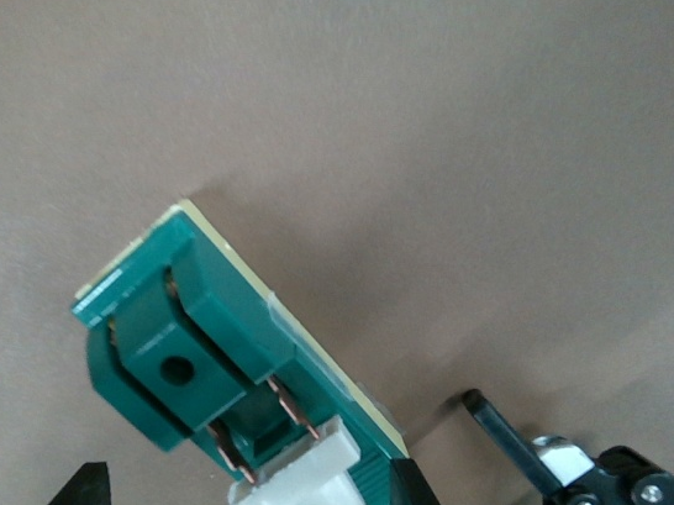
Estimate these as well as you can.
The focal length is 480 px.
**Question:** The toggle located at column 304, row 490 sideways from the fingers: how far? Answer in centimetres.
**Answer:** The side offset from the fingertips to the toggle located at column 304, row 490 works out to 1.7 cm to the right.

